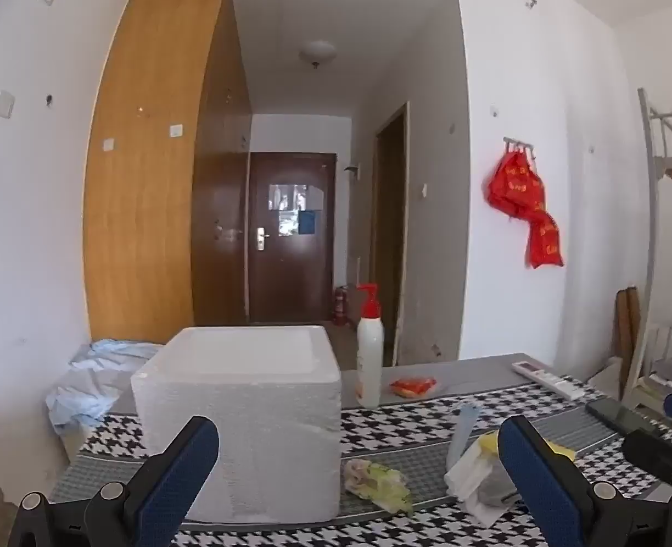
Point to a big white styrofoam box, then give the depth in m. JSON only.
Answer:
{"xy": [245, 421], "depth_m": 0.243}

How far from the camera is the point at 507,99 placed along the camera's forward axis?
1463 mm

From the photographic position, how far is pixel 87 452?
32.7cm

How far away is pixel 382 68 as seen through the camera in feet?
8.543

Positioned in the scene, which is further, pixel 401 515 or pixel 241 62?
pixel 241 62

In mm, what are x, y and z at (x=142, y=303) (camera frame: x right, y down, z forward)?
(-894, 108, 1375)

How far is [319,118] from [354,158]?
27.80 inches

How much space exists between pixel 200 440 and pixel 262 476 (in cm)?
20.4

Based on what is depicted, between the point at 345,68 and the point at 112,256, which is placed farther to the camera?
the point at 345,68

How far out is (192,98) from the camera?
51.83 inches

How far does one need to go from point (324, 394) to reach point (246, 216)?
380.5 cm

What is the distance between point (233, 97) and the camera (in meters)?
2.198

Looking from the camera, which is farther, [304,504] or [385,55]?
[385,55]

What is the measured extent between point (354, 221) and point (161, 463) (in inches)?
144.98

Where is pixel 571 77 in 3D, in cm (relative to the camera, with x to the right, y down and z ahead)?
(147.2, -135.5, 153.4)

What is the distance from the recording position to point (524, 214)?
1.457m

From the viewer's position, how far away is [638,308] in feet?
5.600

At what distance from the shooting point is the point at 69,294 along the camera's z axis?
1161 millimetres
